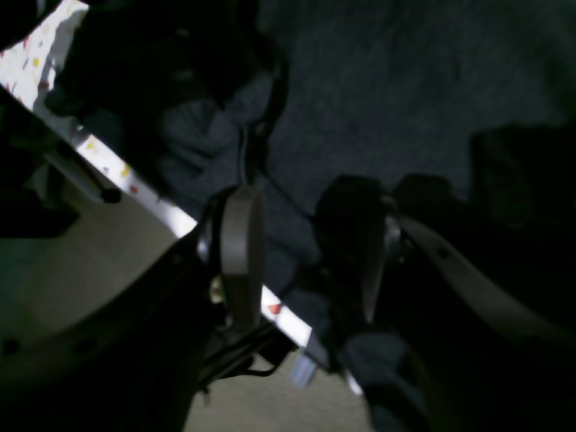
The camera sees the spot at <186, 144> at a depth of 23.2 centimetres.
The direct distance between the T-shirt located at <401, 90> and the spot at <186, 144> works out to 14.4 centimetres.
From the lens, the T-shirt located at <401, 90> is about 17.4 centimetres away.
Looking at the spot at <289, 314> and the spot at <66, 129>, the one further back is the spot at <66, 129>.
The scene depth at the spot at <492, 155> is 16.0 centimetres.
